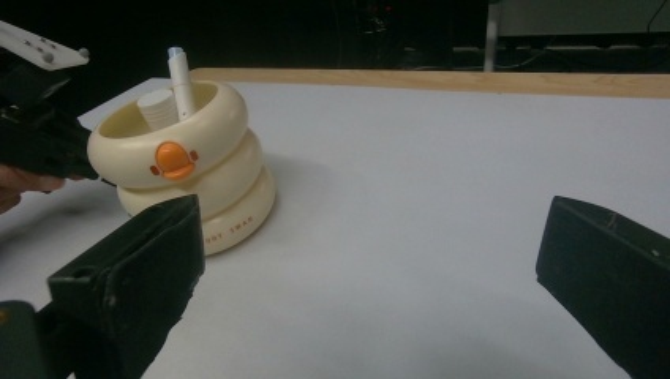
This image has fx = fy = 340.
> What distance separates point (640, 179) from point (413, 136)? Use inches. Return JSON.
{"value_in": 6.5}
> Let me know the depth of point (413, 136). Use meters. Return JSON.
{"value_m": 0.318}
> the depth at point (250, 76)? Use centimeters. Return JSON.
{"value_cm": 59.3}
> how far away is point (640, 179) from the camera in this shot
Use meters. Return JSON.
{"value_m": 0.227}
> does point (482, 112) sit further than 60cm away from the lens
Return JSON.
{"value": false}
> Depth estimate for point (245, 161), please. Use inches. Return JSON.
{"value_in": 9.0}
